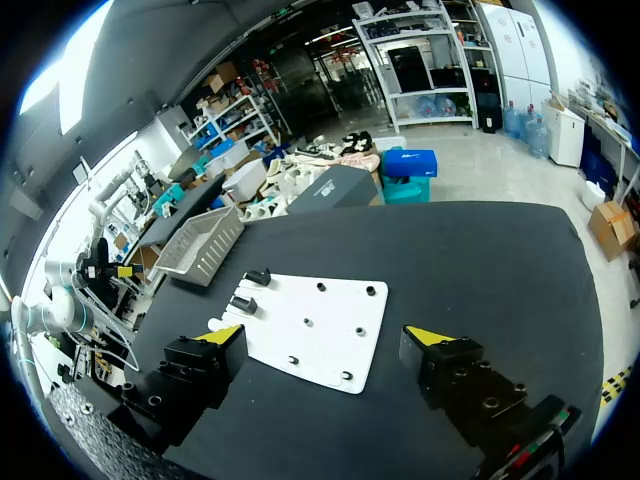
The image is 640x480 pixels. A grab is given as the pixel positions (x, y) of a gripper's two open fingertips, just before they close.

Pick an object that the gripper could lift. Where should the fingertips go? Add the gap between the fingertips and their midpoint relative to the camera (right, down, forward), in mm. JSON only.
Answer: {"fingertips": [[233, 307], [264, 308]], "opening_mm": 83, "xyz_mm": [-139, 103, 355]}

